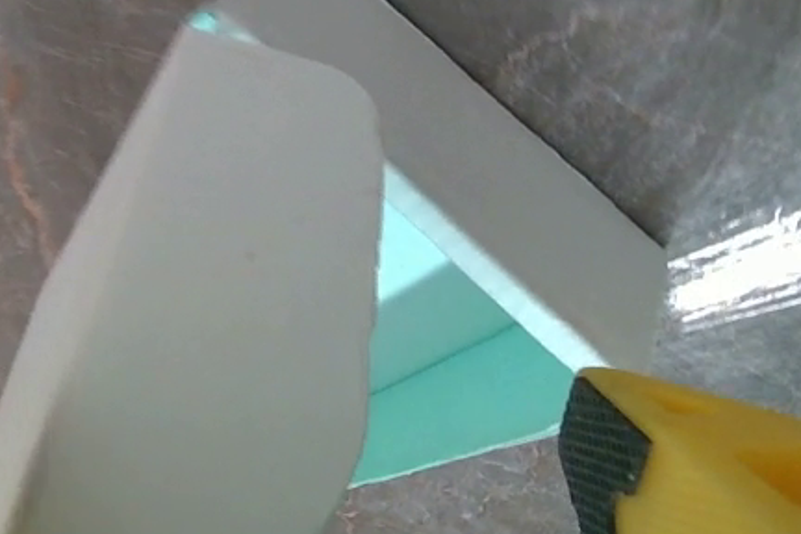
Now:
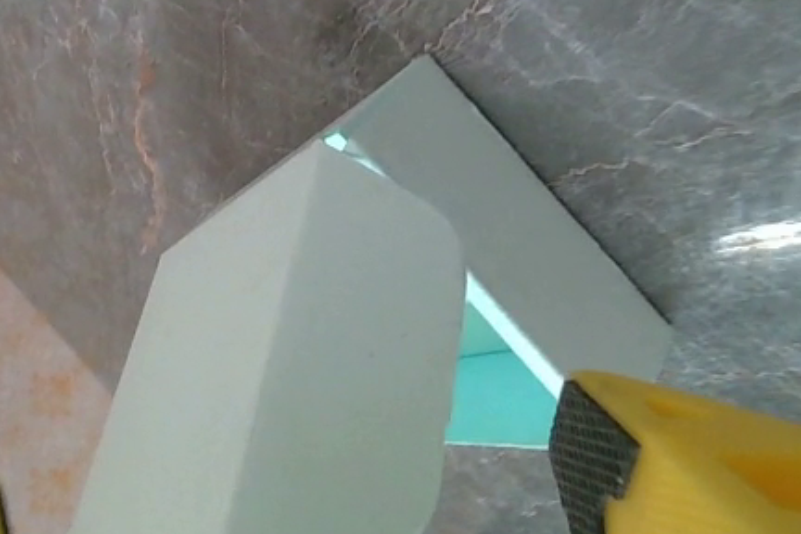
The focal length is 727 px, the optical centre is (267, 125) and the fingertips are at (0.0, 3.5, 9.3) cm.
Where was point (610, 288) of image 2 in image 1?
[582, 204]
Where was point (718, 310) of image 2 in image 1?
[721, 208]
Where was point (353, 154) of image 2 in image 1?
[225, 30]
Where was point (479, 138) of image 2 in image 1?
[392, 32]
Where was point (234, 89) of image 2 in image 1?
[108, 72]
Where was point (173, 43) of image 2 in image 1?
[33, 31]
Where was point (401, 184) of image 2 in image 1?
[288, 51]
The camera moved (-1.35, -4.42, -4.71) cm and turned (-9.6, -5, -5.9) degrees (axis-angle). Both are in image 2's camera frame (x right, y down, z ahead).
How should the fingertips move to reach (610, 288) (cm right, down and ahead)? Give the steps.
In image 1: (582, 204)
Lens distortion: small
Without the rotation = (582, 204) rotated by (9.6, 5, 5.9) degrees = (654, 119)
Shift in y = 119 - 288 = -169 px
Pixels from centre = 119 - 125 = -6 px
Depth = (focal length * move down - pixels from centre * move ahead) / shift = (727 * (-4.42) - (-6) * (-4.71)) / (-169) = (-3213.34 - 28.26) / (-169) = -3241.6 / (-169) = 19.2 cm
Right of the camera = (x - centre x) * depth / focal length = (610 - 267) * 19.2 / 727 = 9.1 cm
Down from the camera = (y - centre y) * depth / focal length = (288 - 125) * 19.2 / 727 = 4.3 cm
Offset = (right, down, depth) - fingertips = (9.1, 4.3, 19.2) - (0.0, 3.5, 9.3) = (9.1, 0.8, 9.9) cm
Between the fingers? no
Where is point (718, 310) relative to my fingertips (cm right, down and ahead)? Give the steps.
In image 1: (721, 208)
Lens distortion: small
Without the rotation = (721, 208) rotated by (9.6, 5, 5.9) degrees = (803, 139)
Shift in y = 139 - 310 = -171 px
Pixels from centre = 139 - 125 = 14 px
Depth = (focal length * move down - pixels from centre * move ahead) / shift = (727 * (-4.42) - 14 * (-4.71)) / (-171) = (-3213.34 - (-65.94)) / (-171) = -3147.4 / (-171) = 18.4 cm
Right of the camera ~ 11.6 cm
Down from the camera ~ 4.7 cm
Offset = (right, down, depth) - fingertips = (11.6, 4.7, 18.4) - (0.0, 3.5, 9.3) = (11.6, 1.2, 9.1) cm
Between the fingers? no
